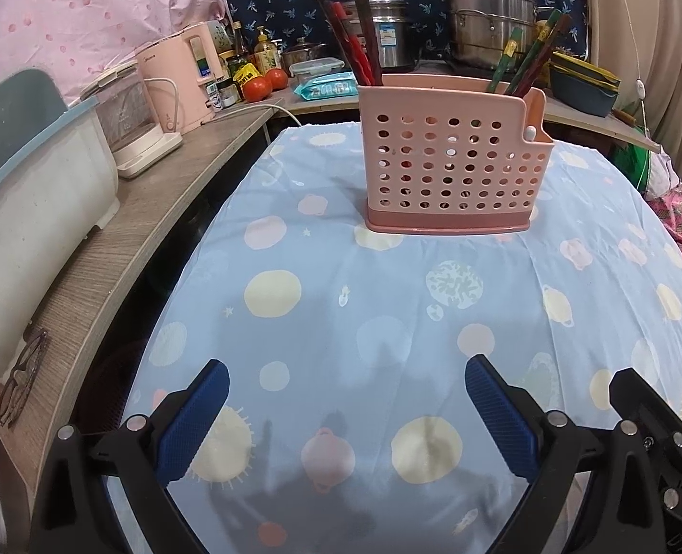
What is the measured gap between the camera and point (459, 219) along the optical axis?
0.885ft

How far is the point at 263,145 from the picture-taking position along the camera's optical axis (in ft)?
1.831

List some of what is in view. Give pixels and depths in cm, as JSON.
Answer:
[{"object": "caddy", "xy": [450, 173], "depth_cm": 23.2}]

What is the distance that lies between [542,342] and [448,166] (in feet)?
0.551

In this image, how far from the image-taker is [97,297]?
0.224 meters

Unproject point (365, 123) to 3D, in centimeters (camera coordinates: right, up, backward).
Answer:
(2.0, 12.3, -21.4)

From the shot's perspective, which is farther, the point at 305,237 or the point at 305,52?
the point at 305,52

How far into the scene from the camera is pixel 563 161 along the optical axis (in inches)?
14.41

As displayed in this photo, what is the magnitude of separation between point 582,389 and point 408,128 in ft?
0.814

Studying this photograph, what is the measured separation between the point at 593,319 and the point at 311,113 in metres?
0.643

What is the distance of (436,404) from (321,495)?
9.7 centimetres

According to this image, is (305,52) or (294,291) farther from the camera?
(305,52)

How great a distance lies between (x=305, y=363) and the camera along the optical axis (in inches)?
8.31

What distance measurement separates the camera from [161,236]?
29.3cm

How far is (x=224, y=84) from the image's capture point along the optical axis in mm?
683

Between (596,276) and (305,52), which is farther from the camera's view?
(305,52)

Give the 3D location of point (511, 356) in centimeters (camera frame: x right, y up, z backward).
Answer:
(12.8, -6.0, -19.0)

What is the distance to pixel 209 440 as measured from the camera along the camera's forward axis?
0.175 m
